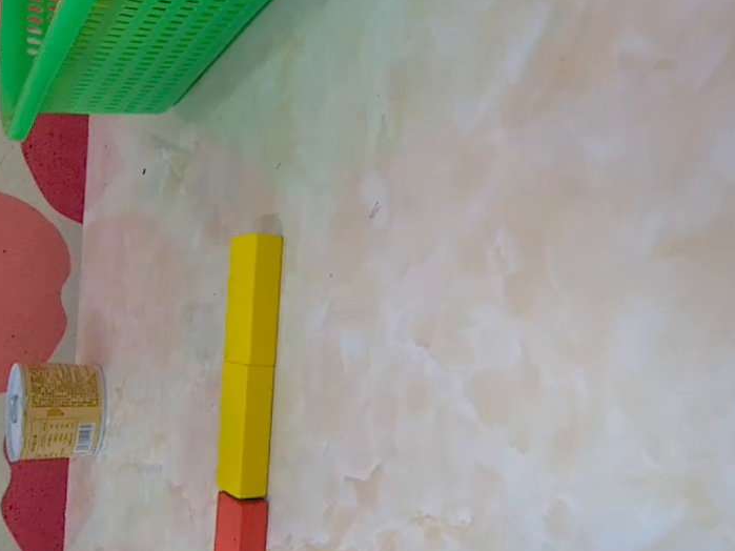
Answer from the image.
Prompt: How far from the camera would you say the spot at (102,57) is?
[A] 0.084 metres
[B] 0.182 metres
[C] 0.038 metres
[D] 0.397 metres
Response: D

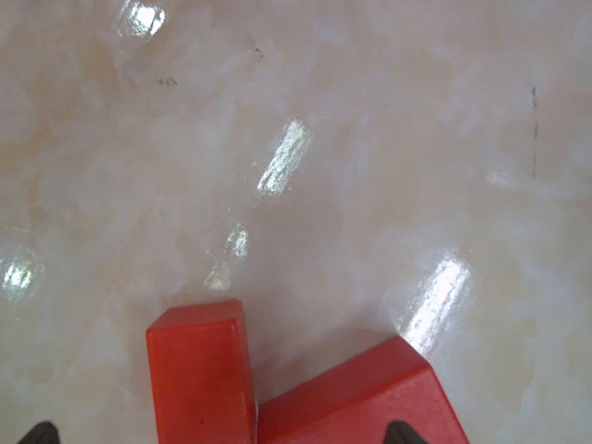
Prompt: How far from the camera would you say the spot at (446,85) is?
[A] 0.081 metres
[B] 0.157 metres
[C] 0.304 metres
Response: B

